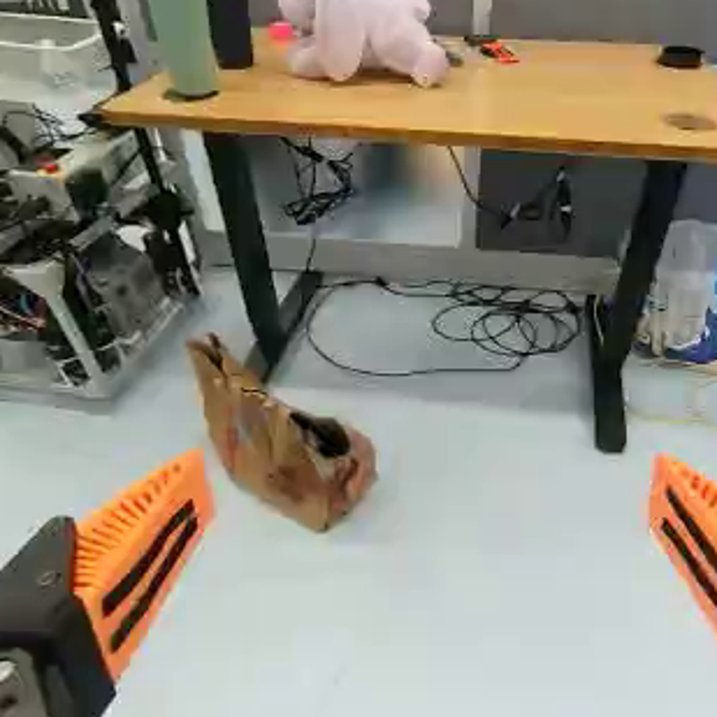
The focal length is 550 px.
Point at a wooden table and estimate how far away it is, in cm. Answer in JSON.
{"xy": [560, 100], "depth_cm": 93.5}
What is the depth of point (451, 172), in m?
1.52
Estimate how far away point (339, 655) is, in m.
0.93
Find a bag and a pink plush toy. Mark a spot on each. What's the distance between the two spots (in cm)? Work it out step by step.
Bag: at (281, 439), depth ≈ 98.9 cm
Pink plush toy: at (358, 22), depth ≈ 92.4 cm
Difference across the image ≈ 72.3 cm
Depth difference = 98.9 - 92.4 = 6.5 cm
Straight-line distance = √(difference across the image² + depth difference²) = √(72.3² + 6.5²) = 72.6 cm
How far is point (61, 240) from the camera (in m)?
1.11
